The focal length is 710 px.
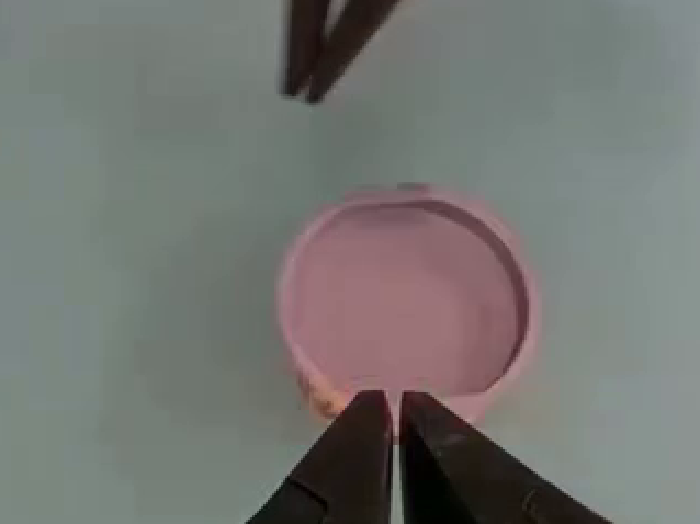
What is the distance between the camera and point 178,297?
0.21m

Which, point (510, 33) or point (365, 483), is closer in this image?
point (365, 483)

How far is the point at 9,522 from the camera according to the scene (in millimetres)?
176

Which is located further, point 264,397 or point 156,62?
point 156,62

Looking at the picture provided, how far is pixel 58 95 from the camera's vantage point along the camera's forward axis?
0.24 meters

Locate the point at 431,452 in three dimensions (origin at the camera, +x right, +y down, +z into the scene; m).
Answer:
(0.009, 0.022, 0.082)

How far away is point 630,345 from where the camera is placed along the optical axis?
20.9 cm

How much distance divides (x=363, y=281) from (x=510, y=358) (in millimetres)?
42

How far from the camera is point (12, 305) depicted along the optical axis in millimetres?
204

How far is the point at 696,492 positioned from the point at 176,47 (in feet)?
0.71

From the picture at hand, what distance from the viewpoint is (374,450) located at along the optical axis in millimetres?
82

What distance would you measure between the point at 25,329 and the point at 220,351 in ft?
0.18

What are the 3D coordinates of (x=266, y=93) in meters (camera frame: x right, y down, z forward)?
(-0.028, -0.057, 0.246)

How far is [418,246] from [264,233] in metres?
0.05

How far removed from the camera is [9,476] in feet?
0.60

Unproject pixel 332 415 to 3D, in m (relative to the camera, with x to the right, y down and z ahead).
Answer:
(-0.005, 0.041, 0.188)

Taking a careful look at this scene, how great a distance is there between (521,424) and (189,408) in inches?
3.59

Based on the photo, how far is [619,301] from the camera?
0.21m

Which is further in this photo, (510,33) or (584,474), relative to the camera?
(510,33)

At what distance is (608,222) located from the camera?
0.750ft

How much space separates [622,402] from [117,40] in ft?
0.67

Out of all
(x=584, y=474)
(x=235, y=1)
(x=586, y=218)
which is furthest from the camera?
(x=235, y=1)

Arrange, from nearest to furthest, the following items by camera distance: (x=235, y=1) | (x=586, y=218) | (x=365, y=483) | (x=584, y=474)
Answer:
(x=365, y=483), (x=584, y=474), (x=586, y=218), (x=235, y=1)
